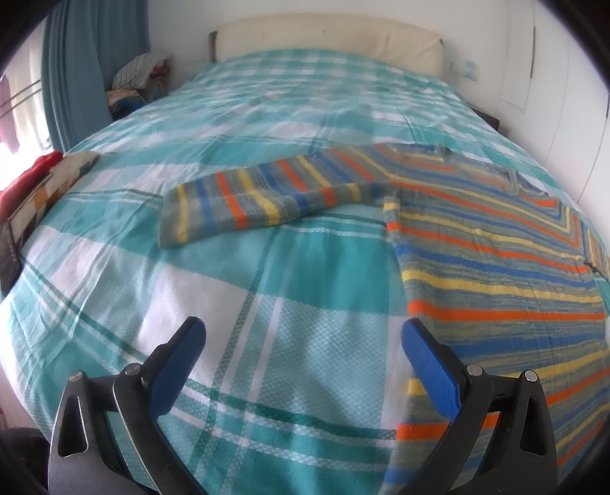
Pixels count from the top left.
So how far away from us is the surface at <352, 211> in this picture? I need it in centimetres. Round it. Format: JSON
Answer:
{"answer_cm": 22}
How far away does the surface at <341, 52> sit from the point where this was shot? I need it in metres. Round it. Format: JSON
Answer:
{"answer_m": 1.07}
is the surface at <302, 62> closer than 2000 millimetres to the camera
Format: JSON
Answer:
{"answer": true}
